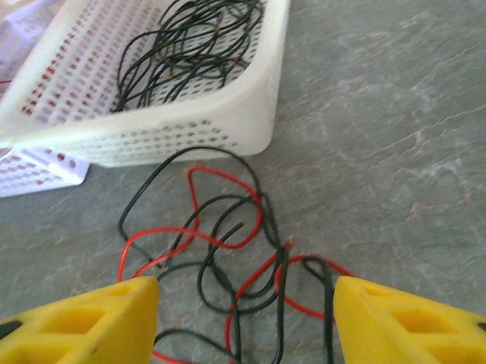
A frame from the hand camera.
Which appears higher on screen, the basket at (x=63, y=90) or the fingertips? The basket at (x=63, y=90)
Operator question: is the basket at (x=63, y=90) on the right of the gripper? No
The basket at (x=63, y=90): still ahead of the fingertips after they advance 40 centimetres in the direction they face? No
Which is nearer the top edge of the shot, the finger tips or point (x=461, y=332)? The finger tips
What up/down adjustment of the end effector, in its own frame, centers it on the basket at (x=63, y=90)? Up 2.2 centimetres
